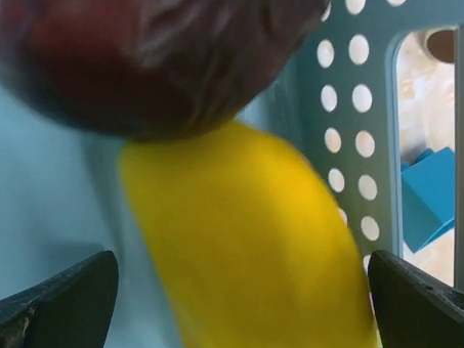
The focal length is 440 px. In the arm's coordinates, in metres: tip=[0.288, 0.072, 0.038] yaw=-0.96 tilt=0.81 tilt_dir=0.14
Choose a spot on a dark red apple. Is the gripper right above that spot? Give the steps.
Dark red apple: pixel (136, 39)
Spot straight below the gripper: (241, 259)
Error right in the picture ≈ -0.040 m
Error up in the picture ≈ 0.061 m
Picture right, in the arm's axes = (cos(yaw), sin(yaw)) = (cos(-0.96), sin(-0.96)) = (0.574, -0.819)
Picture up, in the arm's axes = (-sin(yaw), cos(yaw)) = (0.819, 0.574)
Move = error right × picture right + error up × picture up = -0.040 × (0.574, -0.819) + 0.061 × (0.819, 0.574) = (0.027, 0.068) m
Target = tip + move = (0.288, 0.072) + (0.027, 0.068) = (0.315, 0.140) m
Length of the move = √(0.027² + 0.068²) = 0.073 m
Lined up (within 0.02 m)? 0.073 ≥ 0.02, so no
